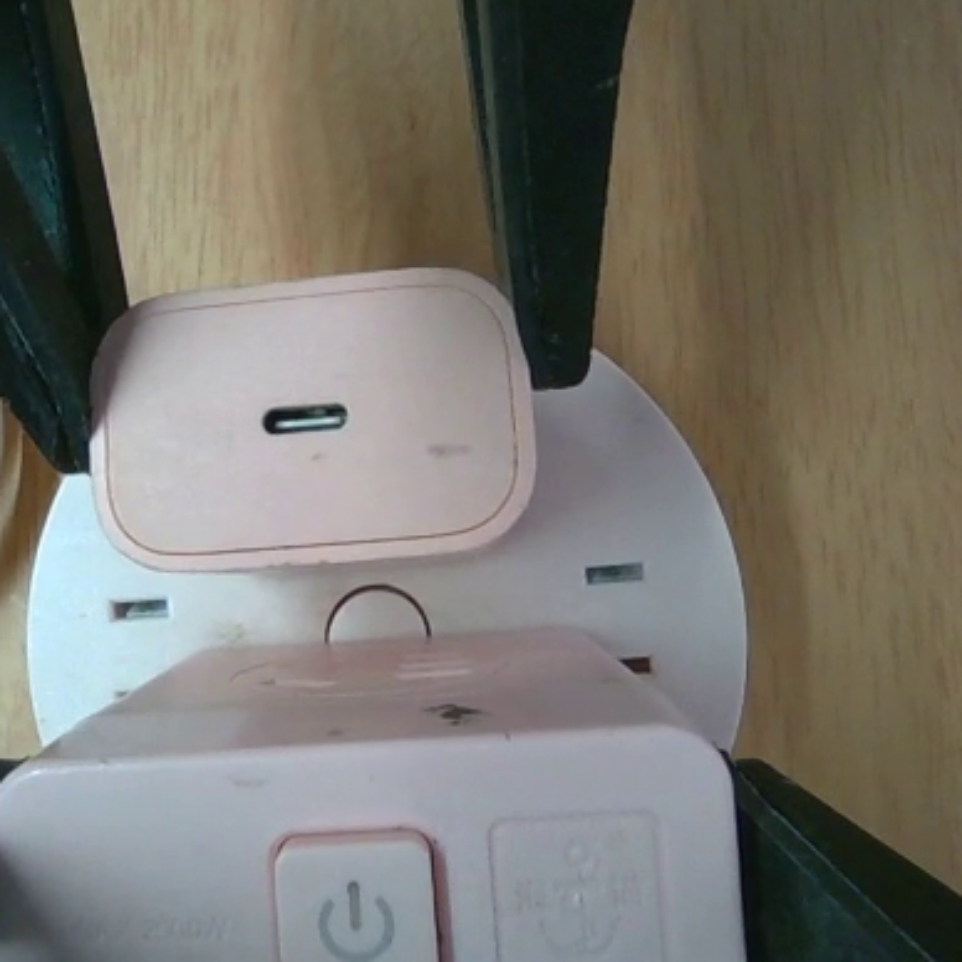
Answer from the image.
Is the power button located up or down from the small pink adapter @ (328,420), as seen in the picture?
down

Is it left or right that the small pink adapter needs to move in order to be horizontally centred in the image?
right

